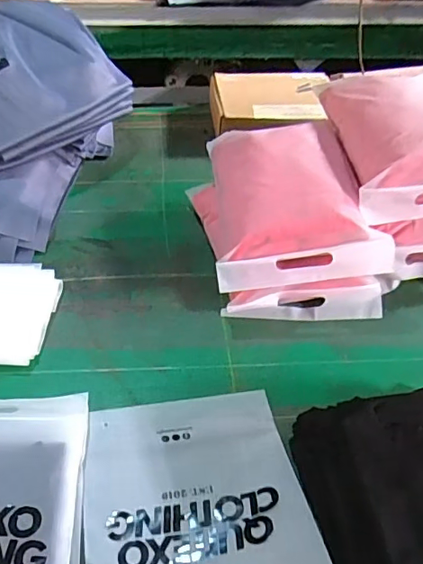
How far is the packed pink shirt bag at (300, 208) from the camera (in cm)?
78.0
